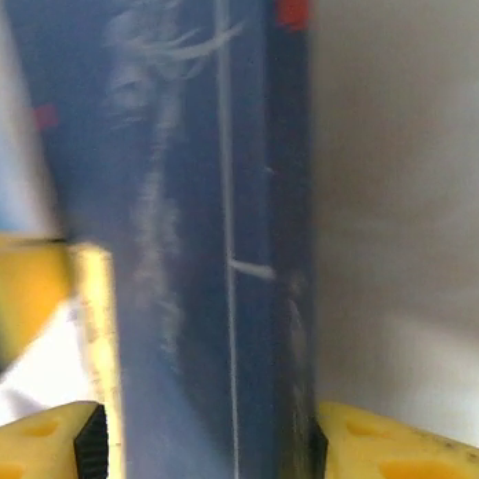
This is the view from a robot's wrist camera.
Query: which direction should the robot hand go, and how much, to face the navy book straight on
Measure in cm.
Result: 0.7 cm left and 6.3 cm up
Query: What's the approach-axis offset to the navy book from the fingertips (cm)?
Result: 2.4 cm
